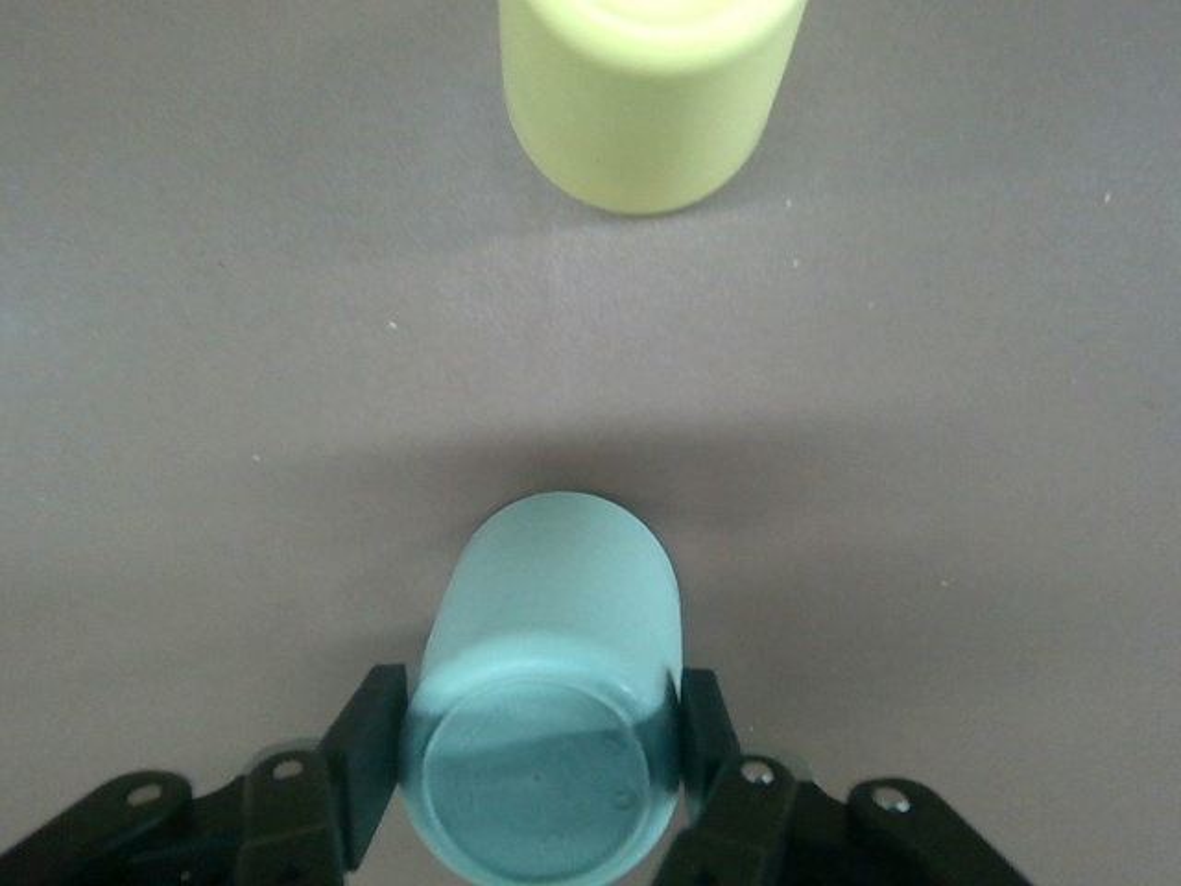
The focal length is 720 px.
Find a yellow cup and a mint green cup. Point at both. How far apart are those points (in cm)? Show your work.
Yellow cup: at (641, 100), depth ≈ 13.6 cm
Mint green cup: at (539, 733), depth ≈ 13.0 cm
Offset across the image ≈ 12.0 cm
Depth offset = 13.6 - 13.0 = 0.6 cm
Total distance = √(offset across the image² + depth offset²) = √(12.0² + 0.6²) = 12.0 cm
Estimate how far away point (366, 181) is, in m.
0.203
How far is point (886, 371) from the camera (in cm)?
20.7
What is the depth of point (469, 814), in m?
0.133
